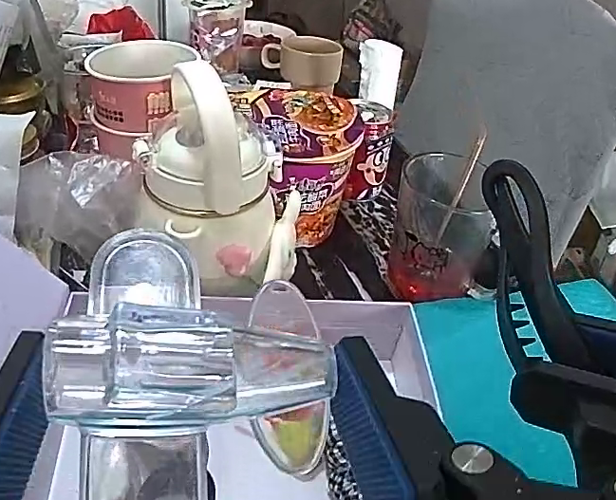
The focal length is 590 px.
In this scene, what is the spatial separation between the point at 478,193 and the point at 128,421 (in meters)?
0.414

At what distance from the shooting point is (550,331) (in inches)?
6.39

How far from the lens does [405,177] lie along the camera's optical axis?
43.2cm

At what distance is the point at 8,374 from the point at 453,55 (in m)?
0.913

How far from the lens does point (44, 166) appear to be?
348 millimetres

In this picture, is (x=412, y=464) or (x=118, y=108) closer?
(x=412, y=464)

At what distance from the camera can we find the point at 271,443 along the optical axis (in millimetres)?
347

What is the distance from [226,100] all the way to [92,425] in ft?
0.806

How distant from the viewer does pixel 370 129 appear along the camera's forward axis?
558 millimetres

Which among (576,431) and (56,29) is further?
(56,29)

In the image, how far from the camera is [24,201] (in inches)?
13.65

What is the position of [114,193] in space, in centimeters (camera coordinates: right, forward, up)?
(-11.8, 34.2, 3.4)

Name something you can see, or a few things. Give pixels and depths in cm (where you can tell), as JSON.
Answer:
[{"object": "cream kettle", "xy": [213, 187], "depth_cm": 33.3}, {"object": "noodle cup", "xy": [308, 144], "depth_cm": 47.0}, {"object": "clear plastic hair clip", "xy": [178, 372]}, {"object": "glass mug", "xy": [440, 230]}, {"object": "black-and-white checked hair tie", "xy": [345, 486]}]

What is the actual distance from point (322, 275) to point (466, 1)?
0.605 m

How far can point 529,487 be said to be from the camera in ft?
0.255

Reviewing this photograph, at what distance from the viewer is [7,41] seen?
0.415m

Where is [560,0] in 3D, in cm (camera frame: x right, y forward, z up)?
(40.0, 76.8, 35.7)

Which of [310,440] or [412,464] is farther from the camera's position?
[310,440]
